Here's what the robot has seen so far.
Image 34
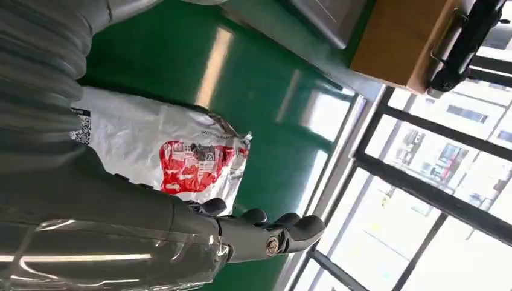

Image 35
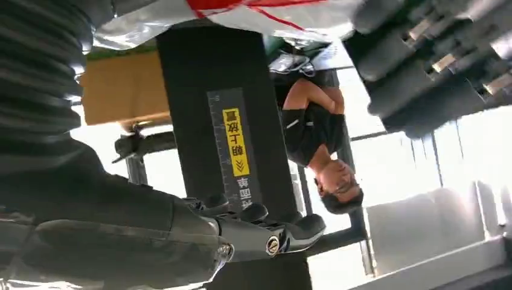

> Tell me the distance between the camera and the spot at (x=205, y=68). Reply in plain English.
The distance between the lens and the spot at (x=205, y=68) is 13.5 inches.
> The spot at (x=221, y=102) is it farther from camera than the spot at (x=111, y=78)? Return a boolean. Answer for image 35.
false
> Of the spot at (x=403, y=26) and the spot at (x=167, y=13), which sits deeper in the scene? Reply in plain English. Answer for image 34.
Of the spot at (x=403, y=26) and the spot at (x=167, y=13), the camera is farther from the spot at (x=403, y=26).
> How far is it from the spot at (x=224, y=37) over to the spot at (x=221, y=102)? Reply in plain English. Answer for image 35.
A string stretched from the spot at (x=224, y=37) to the spot at (x=221, y=102) would measure 3.4 inches.
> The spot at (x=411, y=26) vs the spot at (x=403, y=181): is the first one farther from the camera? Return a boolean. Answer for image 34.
false
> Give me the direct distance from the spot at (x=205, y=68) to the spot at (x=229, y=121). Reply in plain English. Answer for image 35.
The distance from the spot at (x=205, y=68) to the spot at (x=229, y=121) is 3.0 inches.
